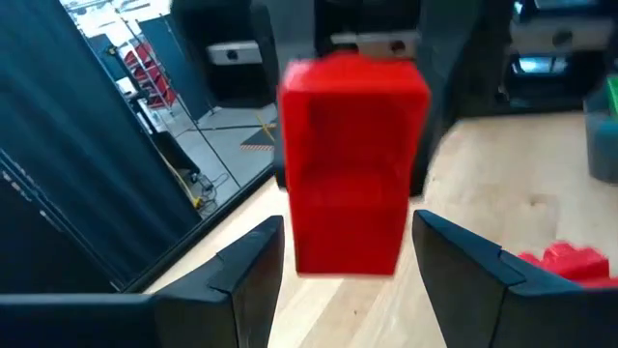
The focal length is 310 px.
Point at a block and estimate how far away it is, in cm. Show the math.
Location: (352, 164)
Edges: (285, 163), (412, 163)
Apparent size = 412 - 285 = 127 px
Real size ≈ 3.2 cm
Distance from the camera = focal length × real size / apparent size = 310 × 3.2 / 127 = 7.8 cm
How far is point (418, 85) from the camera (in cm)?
6.8
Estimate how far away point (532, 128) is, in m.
0.508
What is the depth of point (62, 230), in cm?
110.8
